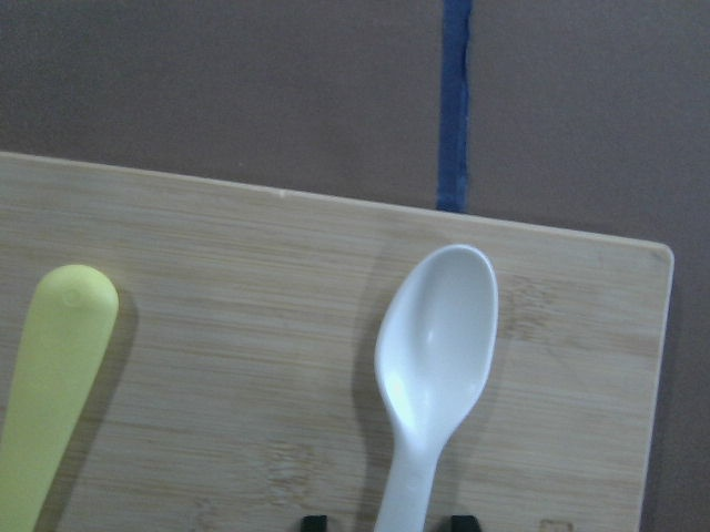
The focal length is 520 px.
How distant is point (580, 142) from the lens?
0.174 meters

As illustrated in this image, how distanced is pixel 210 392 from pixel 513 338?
0.095 m

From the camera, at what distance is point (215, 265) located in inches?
6.25

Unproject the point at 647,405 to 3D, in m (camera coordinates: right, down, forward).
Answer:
(0.095, 0.044, 0.168)

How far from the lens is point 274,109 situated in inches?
6.75

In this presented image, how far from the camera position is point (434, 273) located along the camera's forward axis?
15.6 cm

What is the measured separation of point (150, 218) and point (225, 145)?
35 millimetres

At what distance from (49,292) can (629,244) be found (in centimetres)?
17.9

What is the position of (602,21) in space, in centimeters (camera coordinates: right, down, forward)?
(8.4, -8.4, 17.5)

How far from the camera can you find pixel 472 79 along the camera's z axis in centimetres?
17.3

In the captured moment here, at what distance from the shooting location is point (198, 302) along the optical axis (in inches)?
6.25

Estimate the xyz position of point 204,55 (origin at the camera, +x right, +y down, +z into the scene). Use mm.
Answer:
(-50, -71, 171)

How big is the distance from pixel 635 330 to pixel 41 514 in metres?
0.194

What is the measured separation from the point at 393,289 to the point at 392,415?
0.038 meters

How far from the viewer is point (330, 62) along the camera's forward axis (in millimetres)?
172

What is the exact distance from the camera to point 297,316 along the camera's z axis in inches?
6.26

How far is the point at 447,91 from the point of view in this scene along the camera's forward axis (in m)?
0.172

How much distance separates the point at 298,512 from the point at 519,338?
0.087m
